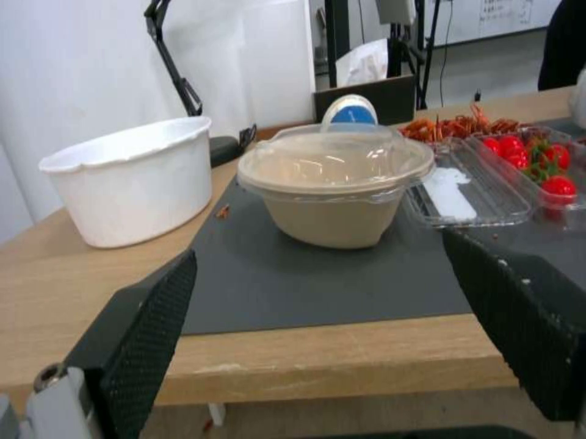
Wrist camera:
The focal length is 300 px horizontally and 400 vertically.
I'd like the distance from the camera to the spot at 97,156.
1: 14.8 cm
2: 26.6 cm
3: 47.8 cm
3
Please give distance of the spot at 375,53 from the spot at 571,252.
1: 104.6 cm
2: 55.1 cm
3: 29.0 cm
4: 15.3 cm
2
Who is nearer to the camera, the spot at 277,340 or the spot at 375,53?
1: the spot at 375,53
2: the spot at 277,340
2
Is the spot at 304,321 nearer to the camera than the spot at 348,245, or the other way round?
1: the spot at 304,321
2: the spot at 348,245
1
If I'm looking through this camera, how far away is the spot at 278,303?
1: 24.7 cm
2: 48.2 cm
1
